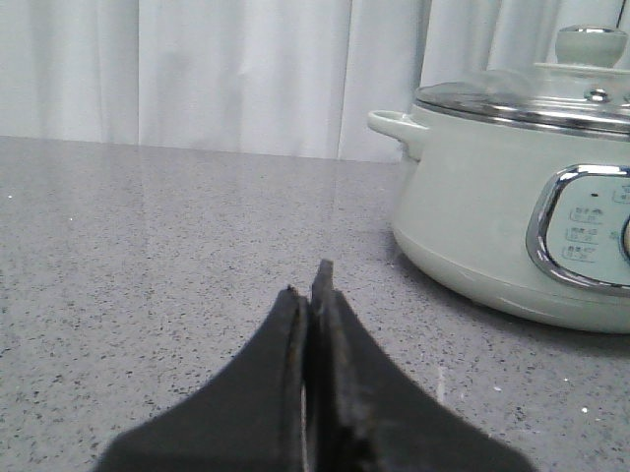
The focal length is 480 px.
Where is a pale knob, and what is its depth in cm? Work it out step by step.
Pixel: (591, 44)
Edge pixels: (589, 65), (592, 27)
Size in pixels = √((592 - 589)² + (65 - 27)²) = 38 px
Physical size ≈ 2.6 cm
Distance = focal length · physical size / size in pixels = 480 · 2.6 / 38 = 32.8 cm
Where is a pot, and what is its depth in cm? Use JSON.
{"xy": [512, 217], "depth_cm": 29.5}
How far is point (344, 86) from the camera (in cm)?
74.4
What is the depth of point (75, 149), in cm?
71.9
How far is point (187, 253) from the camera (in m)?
0.402
